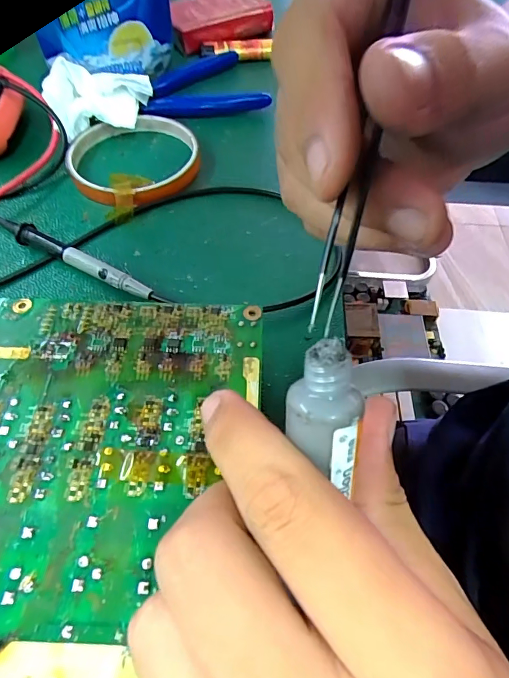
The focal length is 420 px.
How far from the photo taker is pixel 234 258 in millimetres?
239

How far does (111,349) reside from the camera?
0.538 ft

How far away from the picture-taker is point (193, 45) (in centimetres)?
36.2

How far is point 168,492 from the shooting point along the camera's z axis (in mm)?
136

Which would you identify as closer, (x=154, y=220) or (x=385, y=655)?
(x=385, y=655)

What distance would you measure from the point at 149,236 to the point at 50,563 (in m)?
0.174

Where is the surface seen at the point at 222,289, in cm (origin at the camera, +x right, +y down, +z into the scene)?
(-1.7, -2.6, 22.6)

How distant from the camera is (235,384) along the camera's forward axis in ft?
0.514

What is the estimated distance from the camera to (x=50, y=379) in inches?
6.19

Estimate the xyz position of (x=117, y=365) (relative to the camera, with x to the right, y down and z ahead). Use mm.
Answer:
(-52, 10, 160)

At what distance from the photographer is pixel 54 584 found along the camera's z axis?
12.1 centimetres

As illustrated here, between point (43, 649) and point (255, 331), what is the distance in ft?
0.385

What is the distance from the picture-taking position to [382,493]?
0.114 m

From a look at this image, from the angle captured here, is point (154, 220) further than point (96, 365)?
Yes

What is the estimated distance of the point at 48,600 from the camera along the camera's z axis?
11.9 centimetres

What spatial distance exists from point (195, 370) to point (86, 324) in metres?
0.050

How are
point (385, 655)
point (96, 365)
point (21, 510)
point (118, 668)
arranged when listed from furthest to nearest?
point (96, 365)
point (21, 510)
point (118, 668)
point (385, 655)

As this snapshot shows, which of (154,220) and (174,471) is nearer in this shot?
(174,471)

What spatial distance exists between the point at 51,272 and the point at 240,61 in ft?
0.817

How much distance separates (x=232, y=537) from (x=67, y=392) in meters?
0.095

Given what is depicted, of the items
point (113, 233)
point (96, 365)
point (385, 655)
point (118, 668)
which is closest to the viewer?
point (385, 655)

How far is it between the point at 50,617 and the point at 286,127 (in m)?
0.149

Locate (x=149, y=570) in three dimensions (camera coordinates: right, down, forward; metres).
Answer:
(-0.031, 0.068, 0.124)
